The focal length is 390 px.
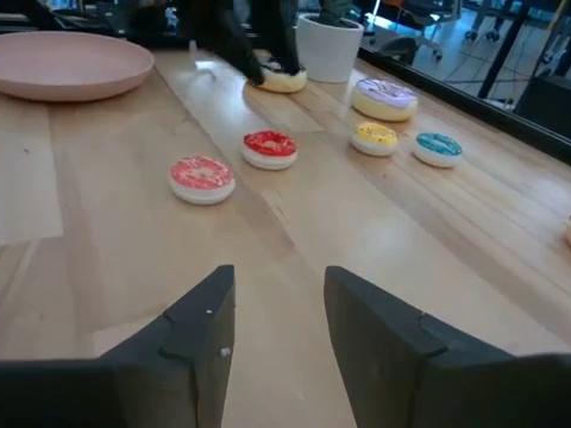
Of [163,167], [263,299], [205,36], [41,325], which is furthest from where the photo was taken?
[163,167]

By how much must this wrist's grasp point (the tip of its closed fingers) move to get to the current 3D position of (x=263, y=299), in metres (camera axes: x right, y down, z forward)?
(-0.014, 0.030, 0.114)

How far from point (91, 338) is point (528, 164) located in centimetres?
47.4

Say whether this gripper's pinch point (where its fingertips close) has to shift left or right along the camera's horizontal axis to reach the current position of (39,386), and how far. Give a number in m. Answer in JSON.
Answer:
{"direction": "left", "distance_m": 0.023}

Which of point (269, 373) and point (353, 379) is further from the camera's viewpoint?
point (269, 373)

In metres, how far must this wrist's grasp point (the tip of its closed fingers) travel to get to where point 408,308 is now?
0.037

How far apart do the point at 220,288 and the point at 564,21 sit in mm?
3340

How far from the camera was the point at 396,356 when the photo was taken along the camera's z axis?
0.070 meters

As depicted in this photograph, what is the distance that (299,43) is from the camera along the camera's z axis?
571mm

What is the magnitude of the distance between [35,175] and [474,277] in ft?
1.066

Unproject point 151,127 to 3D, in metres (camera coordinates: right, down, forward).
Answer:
(-0.132, -0.085, 0.371)

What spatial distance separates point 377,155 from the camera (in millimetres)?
399

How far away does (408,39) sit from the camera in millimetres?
703

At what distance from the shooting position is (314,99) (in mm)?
510

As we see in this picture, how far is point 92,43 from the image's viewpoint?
1.578 ft

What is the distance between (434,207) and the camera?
0.343m

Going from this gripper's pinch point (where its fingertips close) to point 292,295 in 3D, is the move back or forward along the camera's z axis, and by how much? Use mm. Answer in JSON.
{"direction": "forward", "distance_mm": 120}

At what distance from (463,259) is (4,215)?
31.7 cm

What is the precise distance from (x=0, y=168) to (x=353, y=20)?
504 mm

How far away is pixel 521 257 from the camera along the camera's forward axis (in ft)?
1.003

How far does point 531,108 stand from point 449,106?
1910mm

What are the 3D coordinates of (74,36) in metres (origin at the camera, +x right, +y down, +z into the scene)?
(-0.273, -0.230, 0.477)

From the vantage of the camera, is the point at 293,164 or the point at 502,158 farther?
the point at 502,158

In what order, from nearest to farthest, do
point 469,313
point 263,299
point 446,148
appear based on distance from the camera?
point 263,299
point 469,313
point 446,148

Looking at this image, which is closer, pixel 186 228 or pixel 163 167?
pixel 186 228

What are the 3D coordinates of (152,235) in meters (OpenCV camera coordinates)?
(-0.087, 0.014, 0.247)

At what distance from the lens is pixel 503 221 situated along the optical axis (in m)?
0.344
